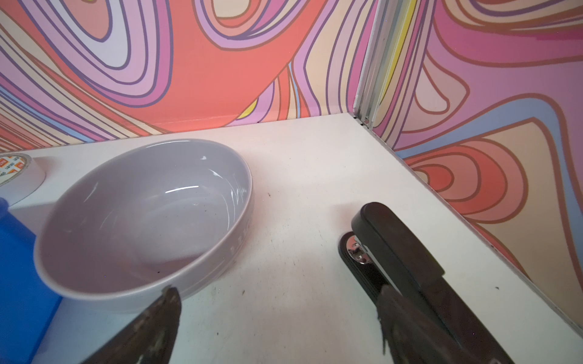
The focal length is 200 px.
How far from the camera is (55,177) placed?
0.283m

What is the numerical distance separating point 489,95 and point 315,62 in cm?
26.1

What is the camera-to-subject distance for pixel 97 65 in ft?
1.052

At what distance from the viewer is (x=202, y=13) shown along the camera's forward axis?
312 millimetres

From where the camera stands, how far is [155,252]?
0.664ft

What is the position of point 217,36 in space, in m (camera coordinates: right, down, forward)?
(-0.101, -0.221, 0.332)

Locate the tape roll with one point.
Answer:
[19,176]

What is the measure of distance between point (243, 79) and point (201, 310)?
34.7 centimetres

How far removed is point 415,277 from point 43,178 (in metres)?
0.439

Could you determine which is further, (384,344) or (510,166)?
(510,166)

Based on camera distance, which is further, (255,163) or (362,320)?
(255,163)

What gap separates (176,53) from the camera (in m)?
0.334

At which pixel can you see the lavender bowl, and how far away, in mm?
(142, 220), 231 mm

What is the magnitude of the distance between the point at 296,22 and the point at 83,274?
40.5 cm

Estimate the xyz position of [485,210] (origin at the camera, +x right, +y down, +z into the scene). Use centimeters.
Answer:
(26.6, 3.6, 26.3)

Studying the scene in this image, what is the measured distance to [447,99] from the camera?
289 mm

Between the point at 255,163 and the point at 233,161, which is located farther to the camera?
the point at 255,163

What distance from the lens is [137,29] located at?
306 millimetres

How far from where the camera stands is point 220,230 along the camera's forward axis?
0.727ft
